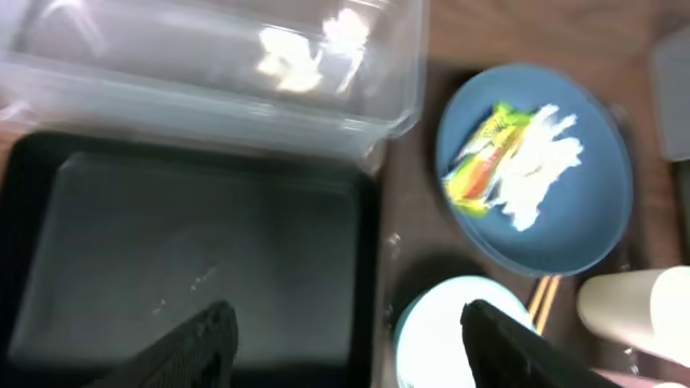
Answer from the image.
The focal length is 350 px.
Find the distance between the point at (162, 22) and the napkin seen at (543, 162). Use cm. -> 38 centimetres
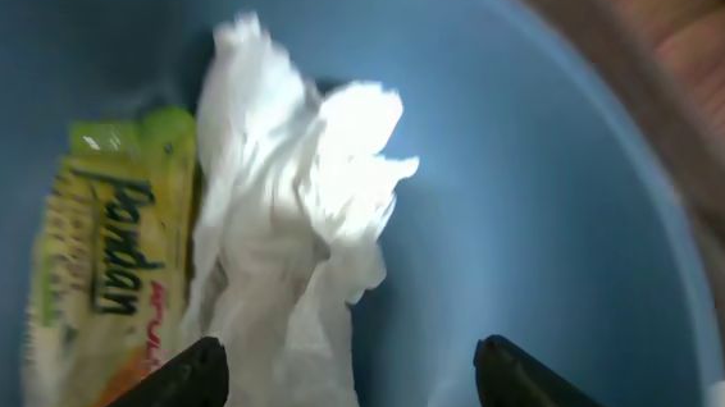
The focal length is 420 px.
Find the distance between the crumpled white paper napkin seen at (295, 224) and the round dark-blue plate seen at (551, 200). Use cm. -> 7 centimetres
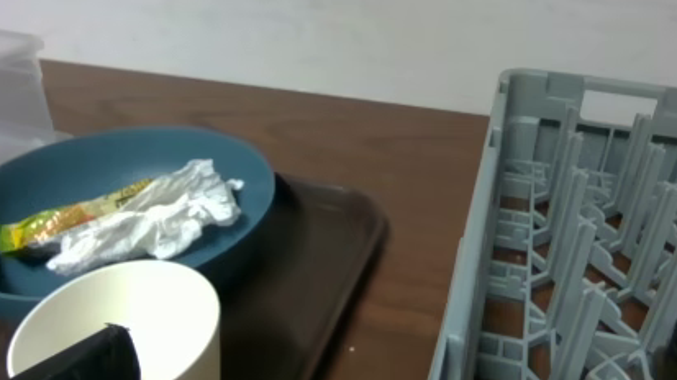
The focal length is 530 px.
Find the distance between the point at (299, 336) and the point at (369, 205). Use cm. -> 14 centimetres
